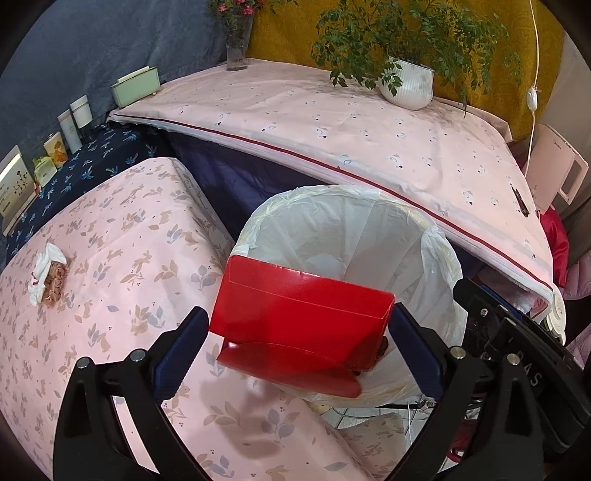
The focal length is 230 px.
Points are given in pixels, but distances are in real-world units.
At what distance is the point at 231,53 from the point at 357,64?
2.183ft

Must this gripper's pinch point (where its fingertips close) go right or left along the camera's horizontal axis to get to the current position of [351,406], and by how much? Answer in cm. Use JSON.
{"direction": "right", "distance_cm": 4.2}

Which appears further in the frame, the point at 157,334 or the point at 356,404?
the point at 157,334

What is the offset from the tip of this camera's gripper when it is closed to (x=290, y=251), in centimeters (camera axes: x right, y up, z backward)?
(-0.8, 1.9, -19.7)

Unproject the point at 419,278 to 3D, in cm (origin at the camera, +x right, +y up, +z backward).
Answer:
(15.8, -4.9, -25.8)

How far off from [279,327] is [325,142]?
286 mm

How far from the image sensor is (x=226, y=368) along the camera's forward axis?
163 millimetres

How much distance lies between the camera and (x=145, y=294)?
20.1 centimetres

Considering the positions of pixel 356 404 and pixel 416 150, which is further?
pixel 416 150

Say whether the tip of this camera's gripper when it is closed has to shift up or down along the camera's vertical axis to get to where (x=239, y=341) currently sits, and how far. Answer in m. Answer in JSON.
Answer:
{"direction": "down", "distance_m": 0.019}

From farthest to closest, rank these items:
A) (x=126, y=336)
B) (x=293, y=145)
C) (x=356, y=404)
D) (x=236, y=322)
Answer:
(x=293, y=145) → (x=126, y=336) → (x=356, y=404) → (x=236, y=322)

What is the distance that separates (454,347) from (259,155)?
0.353 m

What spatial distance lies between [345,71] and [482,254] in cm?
49.0

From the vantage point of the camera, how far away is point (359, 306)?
103 mm

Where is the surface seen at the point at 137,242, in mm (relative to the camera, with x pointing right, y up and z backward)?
(-203, -3, -241)

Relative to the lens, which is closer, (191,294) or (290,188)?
(191,294)

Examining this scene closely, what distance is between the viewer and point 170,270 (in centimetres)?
21.8

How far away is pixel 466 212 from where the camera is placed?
239 millimetres

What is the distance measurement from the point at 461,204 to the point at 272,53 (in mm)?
1082

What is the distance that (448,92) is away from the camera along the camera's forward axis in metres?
0.544

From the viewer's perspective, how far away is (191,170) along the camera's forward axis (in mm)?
734

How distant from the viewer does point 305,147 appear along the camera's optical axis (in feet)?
1.008

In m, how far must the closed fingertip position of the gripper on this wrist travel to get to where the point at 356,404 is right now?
0.100

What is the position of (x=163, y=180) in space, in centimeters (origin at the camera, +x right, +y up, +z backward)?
(-21.6, 9.7, -31.7)

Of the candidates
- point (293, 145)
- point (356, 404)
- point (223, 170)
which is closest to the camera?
point (356, 404)

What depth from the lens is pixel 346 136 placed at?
0.336 meters

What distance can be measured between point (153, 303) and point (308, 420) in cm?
18.6
